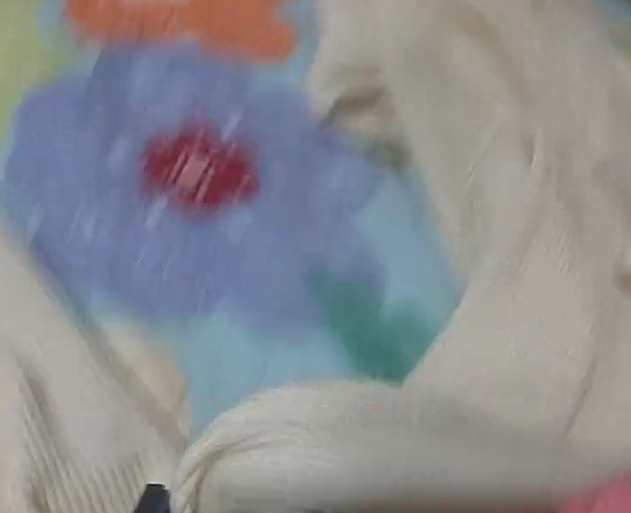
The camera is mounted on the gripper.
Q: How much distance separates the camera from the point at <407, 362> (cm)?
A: 24.7 cm
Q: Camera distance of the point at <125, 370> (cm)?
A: 20.5 cm
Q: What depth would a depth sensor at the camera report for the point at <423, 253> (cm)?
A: 28.2 cm
